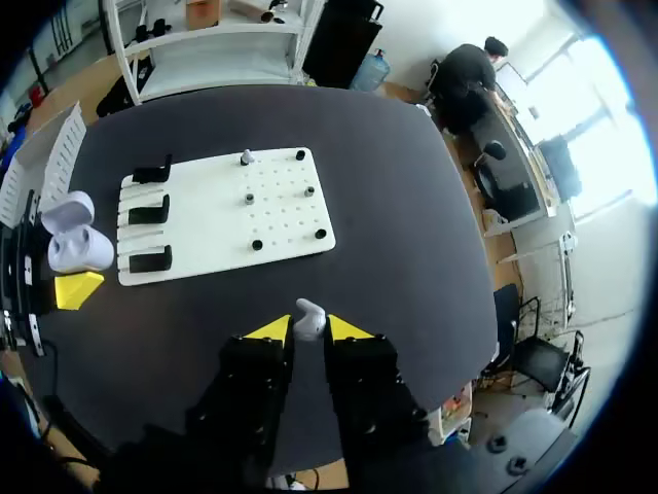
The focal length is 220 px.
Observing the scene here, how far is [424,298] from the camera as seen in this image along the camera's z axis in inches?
12.05

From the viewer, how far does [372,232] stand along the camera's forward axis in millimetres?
309

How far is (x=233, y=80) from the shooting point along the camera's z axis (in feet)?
3.481

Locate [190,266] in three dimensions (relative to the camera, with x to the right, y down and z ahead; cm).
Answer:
(-14.8, 3.1, 22.6)

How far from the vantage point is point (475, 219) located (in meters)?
0.401

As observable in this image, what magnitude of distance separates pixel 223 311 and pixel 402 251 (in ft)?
0.865

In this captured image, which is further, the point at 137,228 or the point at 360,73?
the point at 360,73

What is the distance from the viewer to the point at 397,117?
1.357 feet

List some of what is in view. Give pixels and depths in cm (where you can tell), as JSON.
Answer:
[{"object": "small white earbud", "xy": [308, 317]}, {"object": "board", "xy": [206, 221], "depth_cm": 24.4}]

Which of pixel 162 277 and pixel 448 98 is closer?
pixel 162 277

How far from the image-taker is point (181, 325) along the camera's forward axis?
20.8cm

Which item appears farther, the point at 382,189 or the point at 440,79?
the point at 440,79

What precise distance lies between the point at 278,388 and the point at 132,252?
265mm

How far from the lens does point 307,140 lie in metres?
0.322

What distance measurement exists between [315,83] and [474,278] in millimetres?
1588

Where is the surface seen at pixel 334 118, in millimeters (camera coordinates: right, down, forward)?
(34, -221, 353)

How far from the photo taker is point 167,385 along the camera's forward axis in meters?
0.179

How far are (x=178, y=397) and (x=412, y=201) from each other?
0.468m
